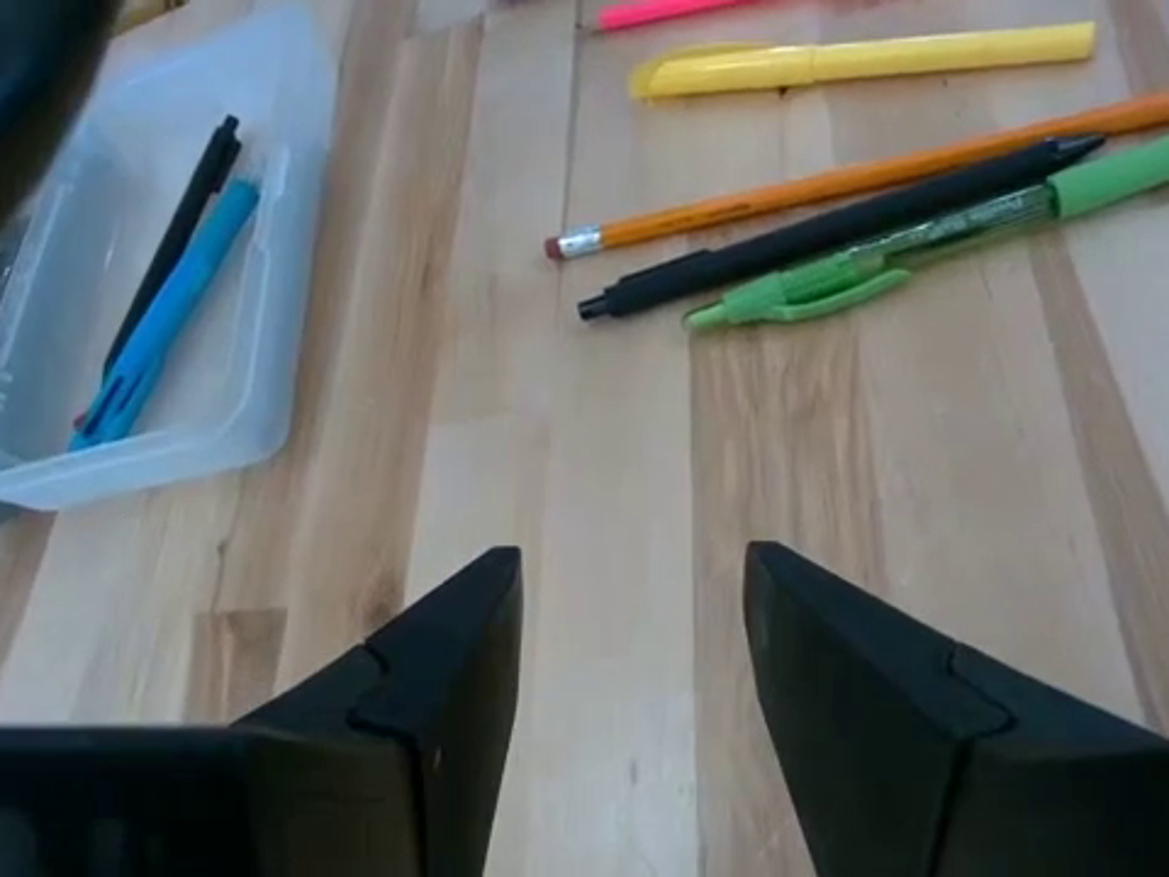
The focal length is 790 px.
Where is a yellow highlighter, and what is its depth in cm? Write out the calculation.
Location: (731, 64)
Edge pixels: (633, 75), (1094, 38)
Apparent size = sqrt((1094 - 633)^2 + (75 - 38)^2) = 462 px
Physical size ≈ 13.8 cm
Depth = focal length * physical size / apparent size = 790 * 13.8 / 462 = 23.6 cm
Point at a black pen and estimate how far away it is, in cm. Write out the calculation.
Location: (702, 269)
Edge pixels: (578, 310), (1102, 143)
Apparent size = sqrt((1102 - 578)^2 + (310 - 143)^2) = 550 px
Physical size ≈ 14.7 cm
Depth = focal length * physical size / apparent size = 790 * 14.7 / 550 = 21.1 cm
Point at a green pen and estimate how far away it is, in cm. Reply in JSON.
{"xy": [812, 291], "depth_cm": 21.7}
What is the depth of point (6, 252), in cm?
42.1
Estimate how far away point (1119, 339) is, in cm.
18.5
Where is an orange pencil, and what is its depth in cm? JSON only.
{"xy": [1162, 108], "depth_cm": 20.0}
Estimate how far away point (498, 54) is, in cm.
32.6
